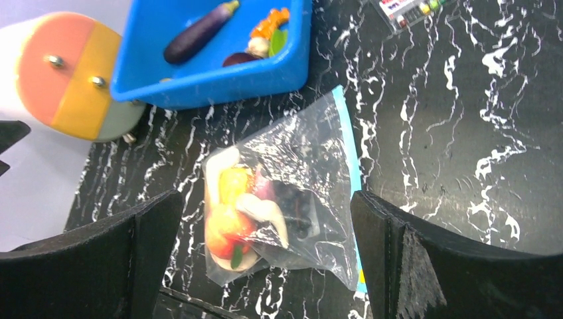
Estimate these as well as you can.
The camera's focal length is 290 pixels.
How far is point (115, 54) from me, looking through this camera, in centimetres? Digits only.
57.9
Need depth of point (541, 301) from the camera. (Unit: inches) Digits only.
1.8
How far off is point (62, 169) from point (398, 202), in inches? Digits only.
31.5
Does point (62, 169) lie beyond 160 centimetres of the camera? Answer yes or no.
no
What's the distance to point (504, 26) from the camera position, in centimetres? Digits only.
39.1
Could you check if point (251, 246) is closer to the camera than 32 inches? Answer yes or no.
yes
